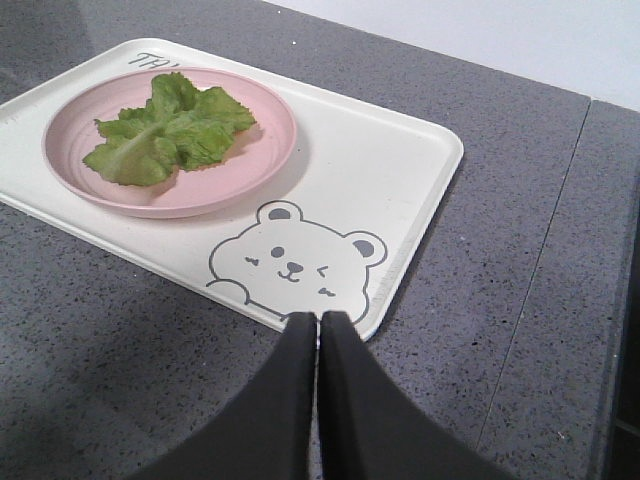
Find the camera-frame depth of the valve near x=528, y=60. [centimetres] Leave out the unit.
Can't see any valve
